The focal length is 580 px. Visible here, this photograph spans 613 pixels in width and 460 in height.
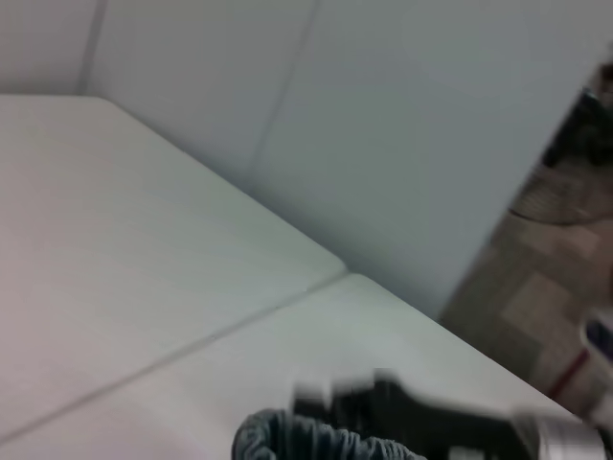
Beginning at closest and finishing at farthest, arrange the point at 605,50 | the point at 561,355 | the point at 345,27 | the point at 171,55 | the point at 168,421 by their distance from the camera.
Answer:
1. the point at 168,421
2. the point at 605,50
3. the point at 345,27
4. the point at 171,55
5. the point at 561,355

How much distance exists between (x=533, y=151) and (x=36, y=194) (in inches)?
24.46

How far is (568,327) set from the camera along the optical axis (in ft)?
7.513

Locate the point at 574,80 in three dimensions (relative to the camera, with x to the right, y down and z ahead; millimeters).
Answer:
(334, -186, 718)

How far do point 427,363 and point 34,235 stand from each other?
0.472 meters

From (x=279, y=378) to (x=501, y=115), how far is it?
17.61 inches

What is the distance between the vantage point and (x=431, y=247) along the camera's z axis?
84.6 cm

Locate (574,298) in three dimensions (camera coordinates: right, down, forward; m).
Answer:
(1.186, 0.283, 2.548)

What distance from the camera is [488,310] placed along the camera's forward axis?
2172 millimetres

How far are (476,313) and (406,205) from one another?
1405 mm

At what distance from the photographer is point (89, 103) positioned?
1.026 m

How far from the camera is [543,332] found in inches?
86.24

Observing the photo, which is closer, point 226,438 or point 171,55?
point 226,438

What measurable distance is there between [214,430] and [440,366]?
325mm

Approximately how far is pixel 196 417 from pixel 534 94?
1.838 ft

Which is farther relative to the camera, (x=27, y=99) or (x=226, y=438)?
(x=27, y=99)

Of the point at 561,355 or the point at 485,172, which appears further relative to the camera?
the point at 561,355

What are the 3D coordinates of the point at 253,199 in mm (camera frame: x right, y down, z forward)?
(-74, -53, 929)

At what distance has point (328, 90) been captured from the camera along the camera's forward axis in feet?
2.839

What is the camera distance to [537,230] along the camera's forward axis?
314.3 centimetres

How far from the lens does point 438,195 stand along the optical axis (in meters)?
0.823

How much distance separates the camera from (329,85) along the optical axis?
2.828 feet

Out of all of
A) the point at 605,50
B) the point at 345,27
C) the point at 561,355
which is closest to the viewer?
the point at 605,50
